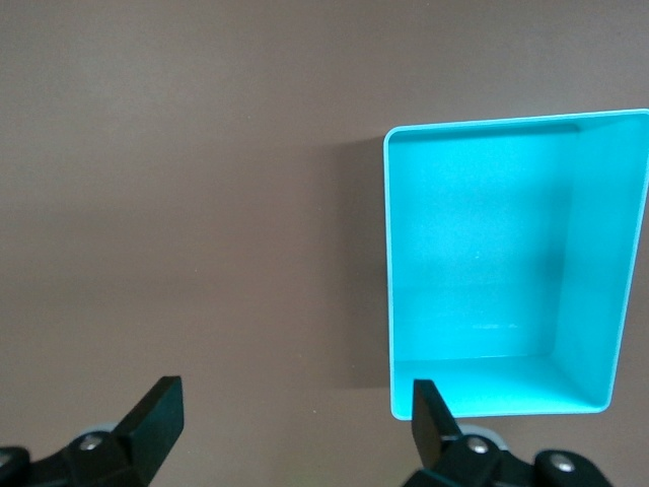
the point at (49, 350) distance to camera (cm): 54.5
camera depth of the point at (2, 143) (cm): 46.7
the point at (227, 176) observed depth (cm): 47.0
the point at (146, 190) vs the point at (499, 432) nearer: point at (146, 190)
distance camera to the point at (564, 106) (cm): 43.7
